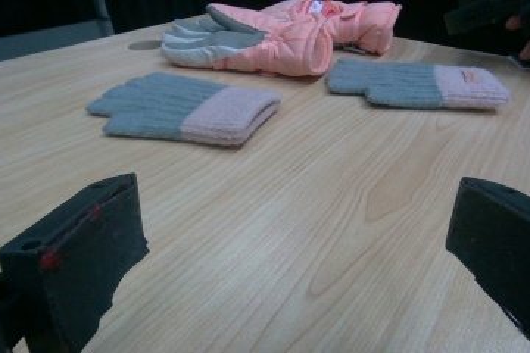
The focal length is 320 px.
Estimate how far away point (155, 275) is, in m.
0.15
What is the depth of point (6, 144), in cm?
24.1
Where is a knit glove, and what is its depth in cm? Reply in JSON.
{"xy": [170, 106], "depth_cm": 26.4}
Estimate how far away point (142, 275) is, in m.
0.15
